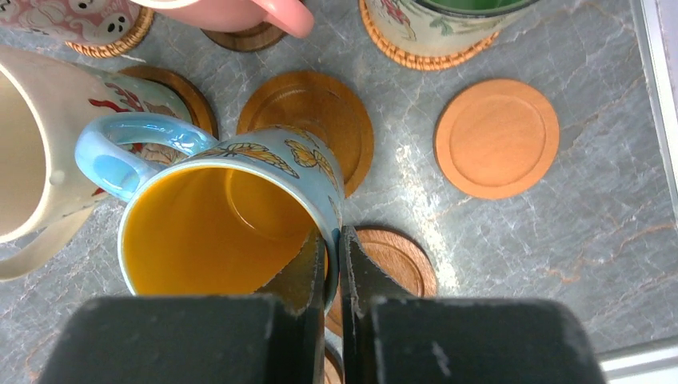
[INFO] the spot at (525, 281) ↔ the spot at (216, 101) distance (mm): 296
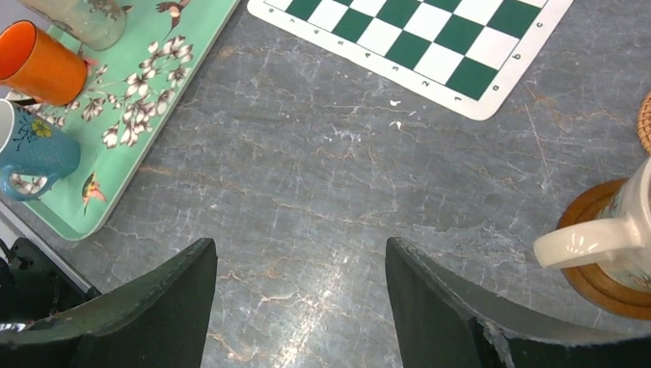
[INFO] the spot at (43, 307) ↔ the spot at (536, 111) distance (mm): 563
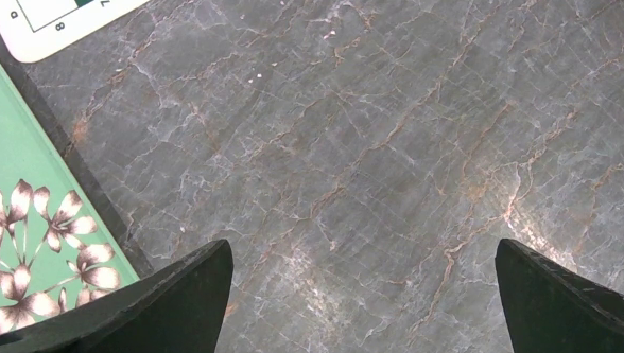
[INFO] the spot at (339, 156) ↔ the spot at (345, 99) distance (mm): 41
